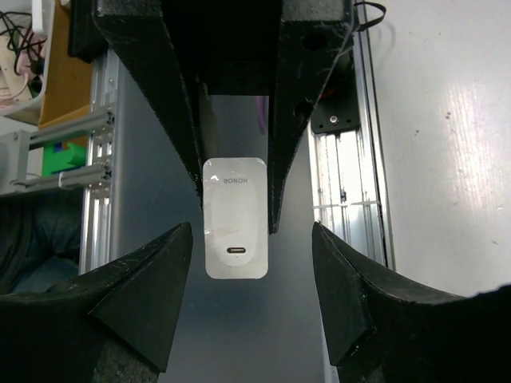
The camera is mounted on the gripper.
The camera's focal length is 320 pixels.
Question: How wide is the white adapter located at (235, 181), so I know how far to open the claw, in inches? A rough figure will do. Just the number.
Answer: 1

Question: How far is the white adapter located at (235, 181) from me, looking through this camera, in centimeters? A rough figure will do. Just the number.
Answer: 14

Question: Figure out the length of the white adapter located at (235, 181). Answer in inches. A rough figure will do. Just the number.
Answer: 2

